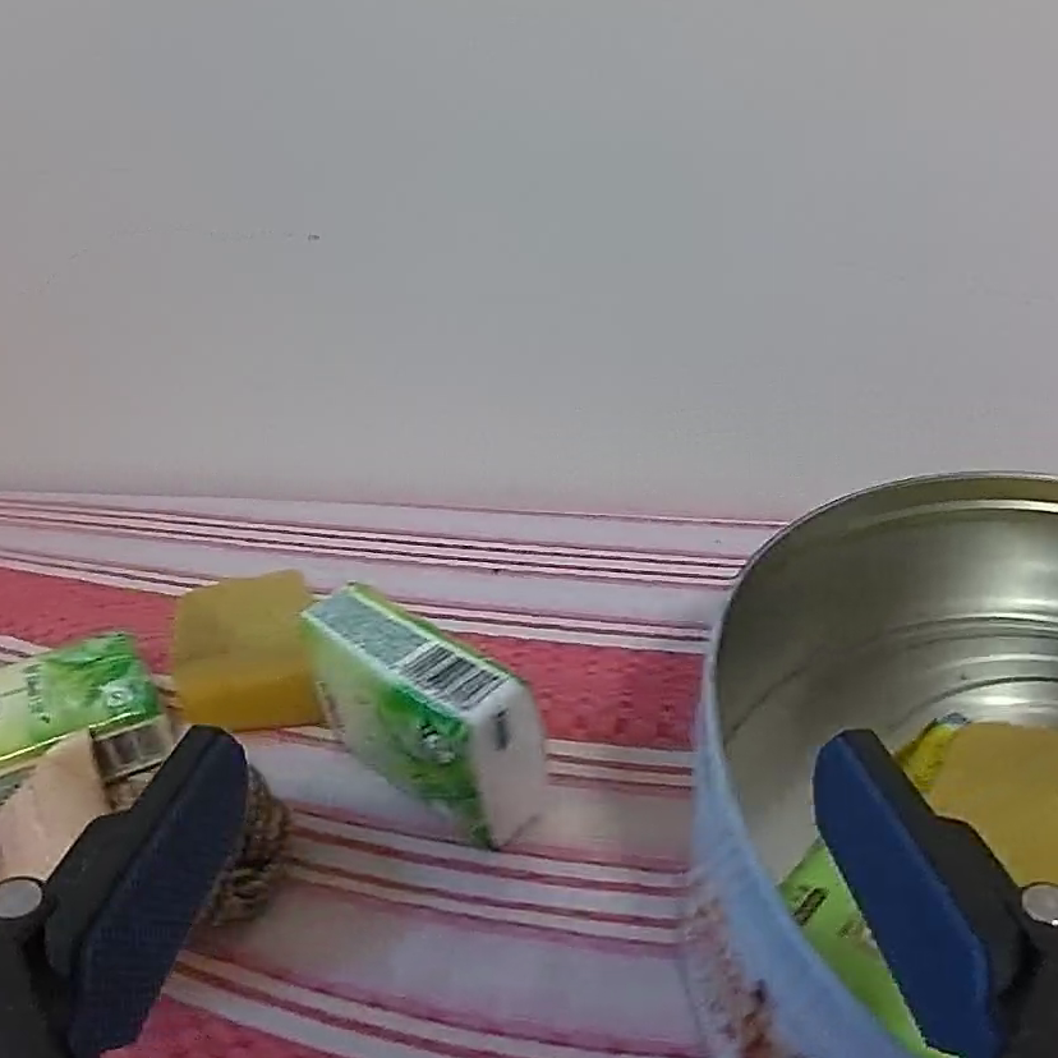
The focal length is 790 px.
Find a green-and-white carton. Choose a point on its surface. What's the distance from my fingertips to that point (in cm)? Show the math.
Where the fingertips would meet: pixel (518, 711), depth ~ 13.1 cm
Green-and-white carton: pixel (424, 714), depth ~ 17.4 cm
Ahead = object depth - fingertip depth = 17.4 - 13.1 = 4.3 cm
Right of the fingertips ~ -2.1 cm
Down from the fingertips ~ 1.2 cm
Distance = sqrt(ahead**2 + right**2 + down**2) = sqrt(4.3**2 + (-2.1)**2 + 1.2**2) = 4.9 cm
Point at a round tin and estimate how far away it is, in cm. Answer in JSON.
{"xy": [776, 944], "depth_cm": 10.0}
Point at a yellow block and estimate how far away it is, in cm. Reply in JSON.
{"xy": [242, 670], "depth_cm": 22.8}
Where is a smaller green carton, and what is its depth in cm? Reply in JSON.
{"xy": [60, 708], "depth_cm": 20.1}
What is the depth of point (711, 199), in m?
0.298
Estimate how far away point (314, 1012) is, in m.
0.148
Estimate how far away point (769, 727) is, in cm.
20.1
